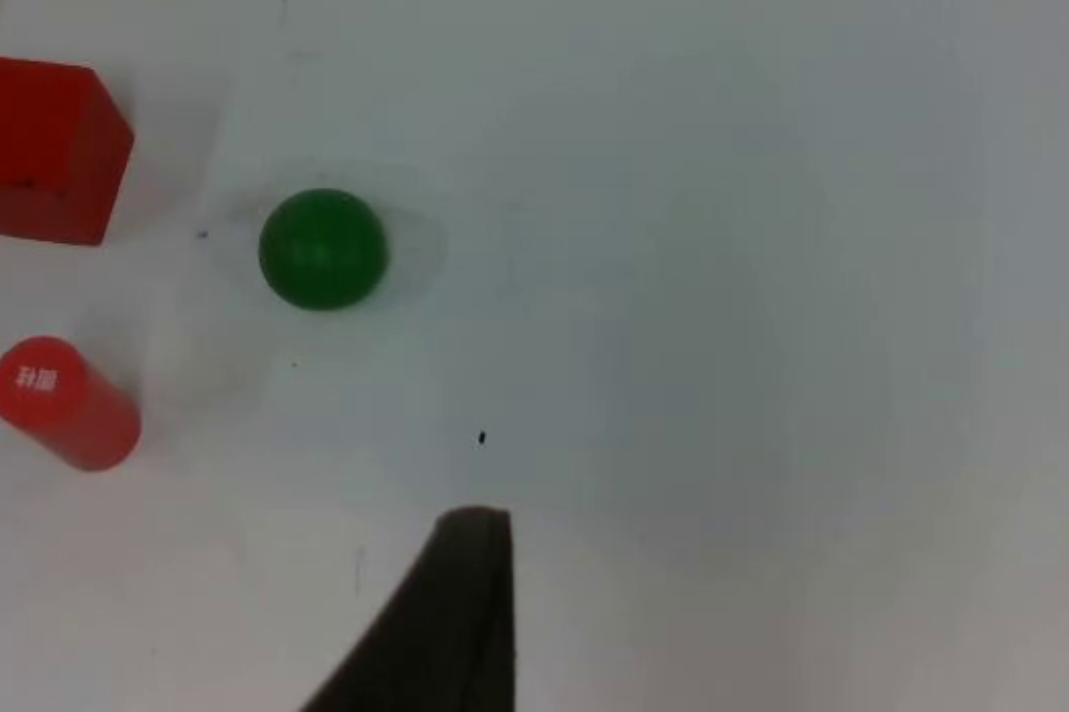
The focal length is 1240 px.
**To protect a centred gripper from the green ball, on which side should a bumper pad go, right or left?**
left

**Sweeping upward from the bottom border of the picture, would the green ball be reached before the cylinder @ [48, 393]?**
no

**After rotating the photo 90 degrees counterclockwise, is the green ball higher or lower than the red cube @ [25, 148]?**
higher

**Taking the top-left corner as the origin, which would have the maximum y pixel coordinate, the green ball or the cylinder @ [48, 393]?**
the cylinder

